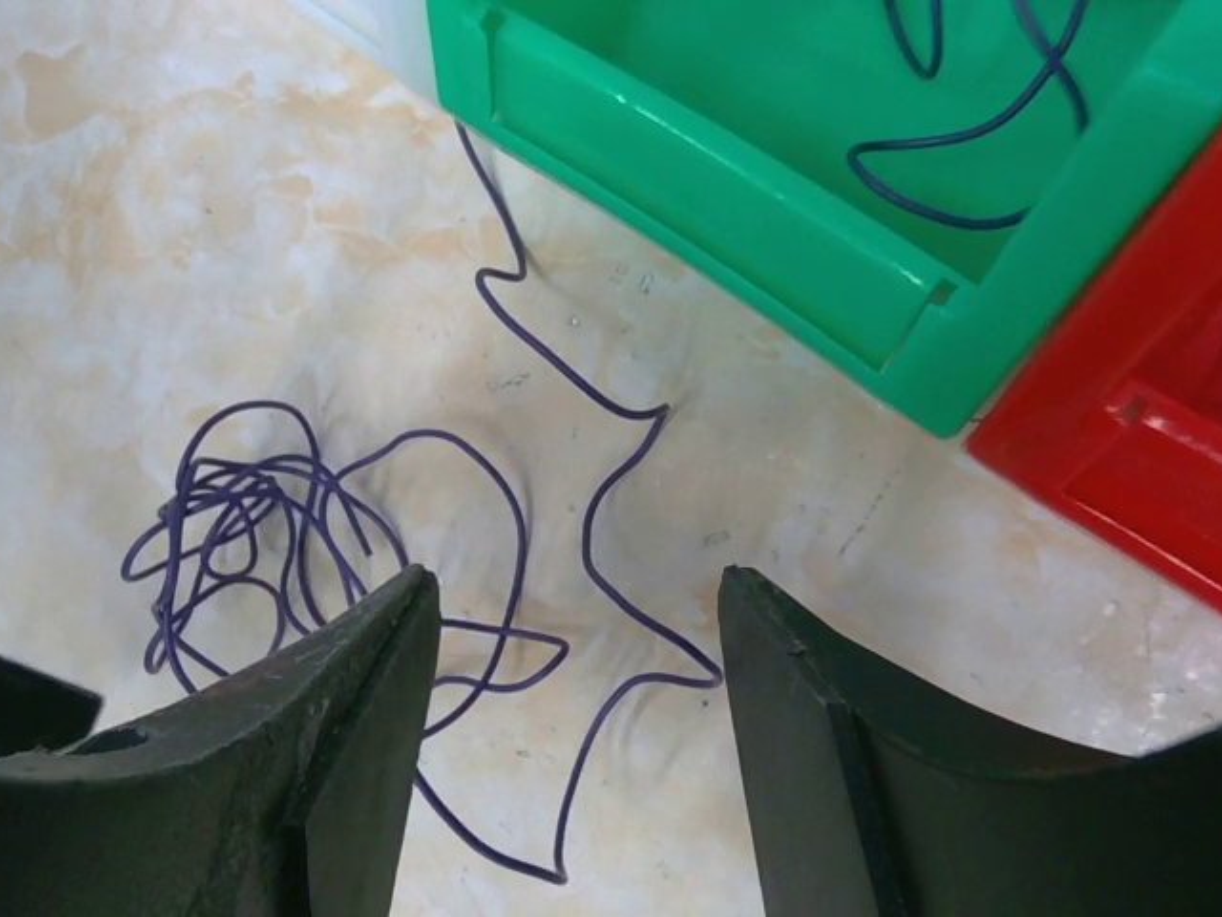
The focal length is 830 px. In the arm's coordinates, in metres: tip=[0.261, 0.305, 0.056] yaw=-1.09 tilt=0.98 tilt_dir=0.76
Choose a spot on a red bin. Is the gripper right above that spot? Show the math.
Red bin: at (1201, 419)
Going straight down, the gripper lands at: (652, 564)
Offset right in the image: about 0.093 m
Offset up in the image: about 0.025 m
Image right, in the arm's axes = (cos(yaw), sin(yaw)) = (cos(-1.09), sin(-1.09)) = (0.462, -0.887)
Image up, in the arm's axes = (-sin(yaw), cos(yaw)) = (0.887, 0.462)
Move = offset right * image right + offset up * image up = 0.093 * (0.462, -0.887) + 0.025 * (0.887, 0.462) = (0.065, -0.071) m
Goal = tip + move = (0.261, 0.305) + (0.065, -0.071) = (0.326, 0.234) m
Length of the move = sqrt(0.065^2 + (-0.071)^2) = 0.096 m
Lined up (within 0.02 m)? 0.096 >= 0.02, so no
